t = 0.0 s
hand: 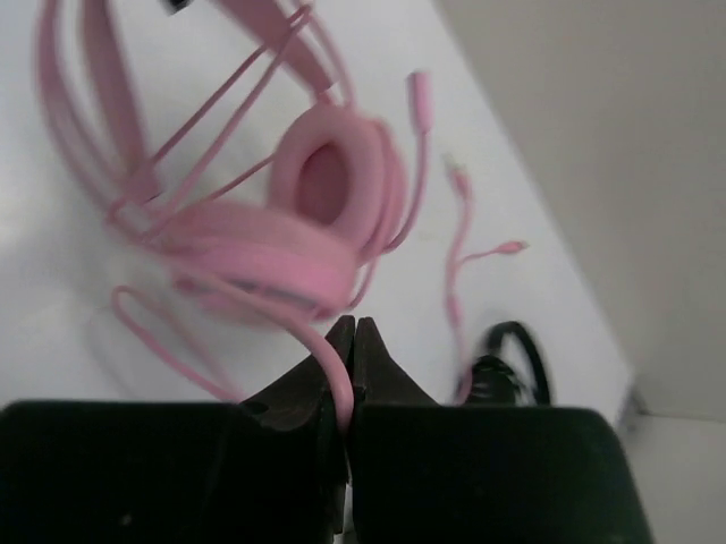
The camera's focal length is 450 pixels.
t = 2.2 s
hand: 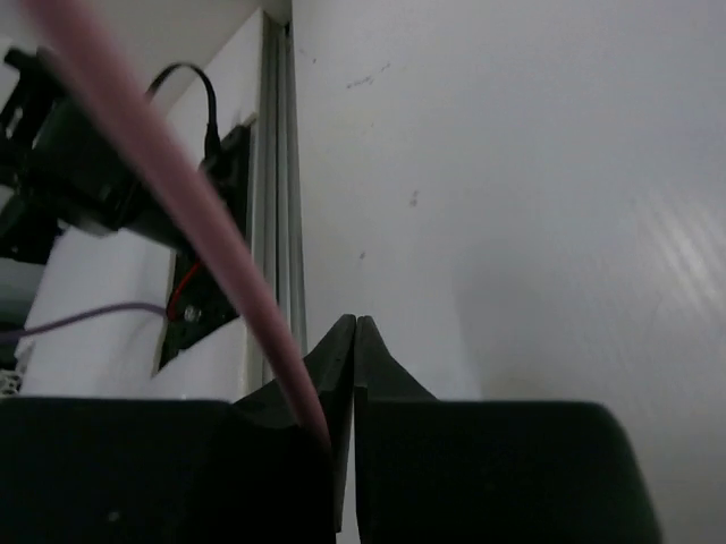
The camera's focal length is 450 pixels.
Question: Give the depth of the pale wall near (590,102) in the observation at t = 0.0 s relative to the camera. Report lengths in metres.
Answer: About 0.572 meters.

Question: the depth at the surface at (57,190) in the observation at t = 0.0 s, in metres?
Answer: About 0.324 meters.

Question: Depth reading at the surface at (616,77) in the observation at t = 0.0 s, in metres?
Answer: About 0.536 meters.

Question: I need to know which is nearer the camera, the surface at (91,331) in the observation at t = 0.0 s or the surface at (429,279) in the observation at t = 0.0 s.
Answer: The surface at (91,331) in the observation at t = 0.0 s.

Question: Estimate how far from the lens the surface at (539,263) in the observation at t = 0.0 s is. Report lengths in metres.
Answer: About 0.672 meters.

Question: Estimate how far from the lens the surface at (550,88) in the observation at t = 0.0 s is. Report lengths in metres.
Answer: About 0.594 meters.

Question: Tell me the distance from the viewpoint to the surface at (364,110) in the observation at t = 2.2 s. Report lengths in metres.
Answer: About 0.290 meters.

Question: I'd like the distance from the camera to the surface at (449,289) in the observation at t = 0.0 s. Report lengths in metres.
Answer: About 0.548 meters.

